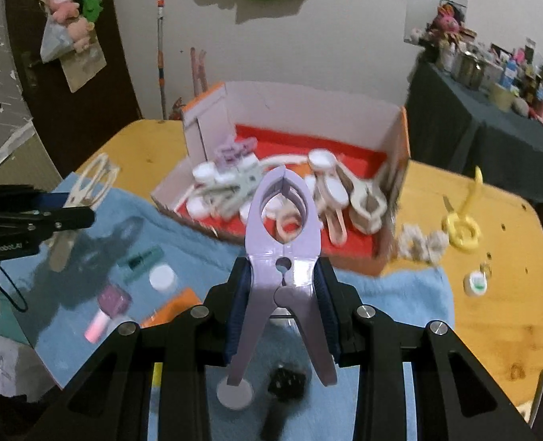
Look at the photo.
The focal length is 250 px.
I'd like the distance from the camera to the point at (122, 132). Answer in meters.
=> The point at (122, 132) sits about 0.503 m away.
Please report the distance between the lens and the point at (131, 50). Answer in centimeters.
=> Somewhere near 117.0 cm.
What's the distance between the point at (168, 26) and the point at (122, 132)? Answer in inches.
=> Somewhere around 41.9 in.
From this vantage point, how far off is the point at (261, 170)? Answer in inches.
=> Estimated at 12.1 in.
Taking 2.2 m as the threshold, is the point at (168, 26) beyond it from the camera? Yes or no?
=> no
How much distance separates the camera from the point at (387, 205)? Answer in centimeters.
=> About 25.9 cm.
